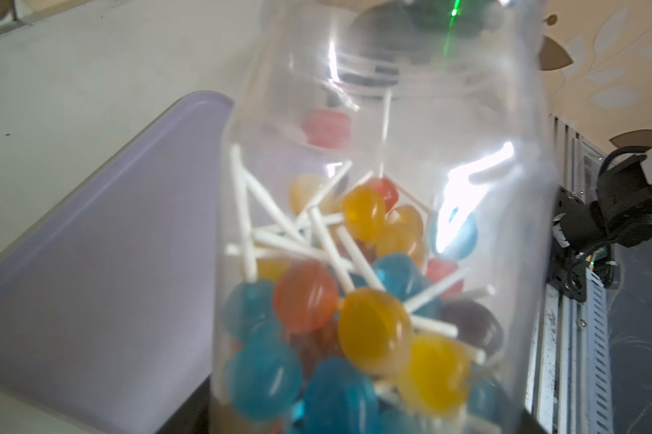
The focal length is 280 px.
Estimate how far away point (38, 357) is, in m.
0.21
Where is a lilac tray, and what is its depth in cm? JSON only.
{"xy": [86, 318], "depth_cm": 22.8}
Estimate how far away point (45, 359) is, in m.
0.21
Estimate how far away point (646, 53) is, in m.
0.50
